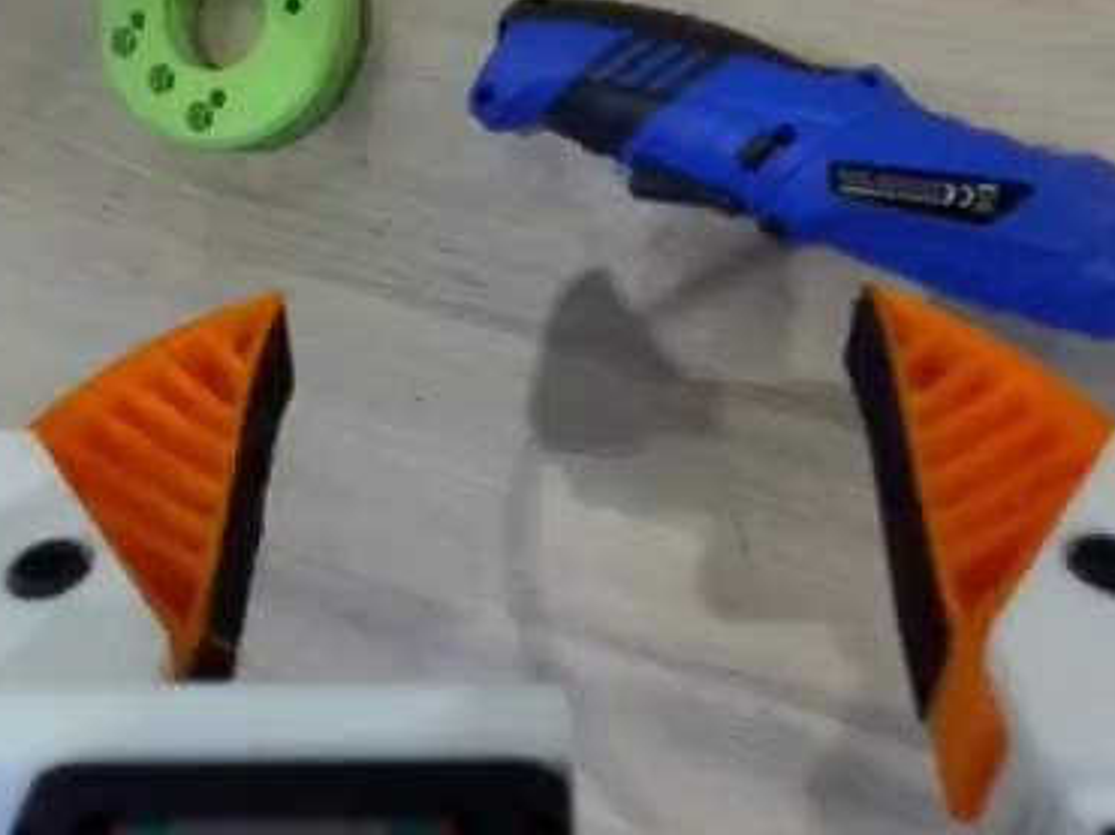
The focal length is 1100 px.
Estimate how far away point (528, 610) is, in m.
0.36
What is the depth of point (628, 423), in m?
0.35
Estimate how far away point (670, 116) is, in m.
0.31
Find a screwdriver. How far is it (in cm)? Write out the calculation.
Position in the image: (788, 143)
Opposite edges: (853, 258), (904, 94)
Span in pixels = √((904 - 853)² + (258 - 94)²) = 172 px
True span ≈ 4.6 cm
Depth = focal length · true span / span in pixels = 1100 · 4.6 / 172 = 29.4 cm
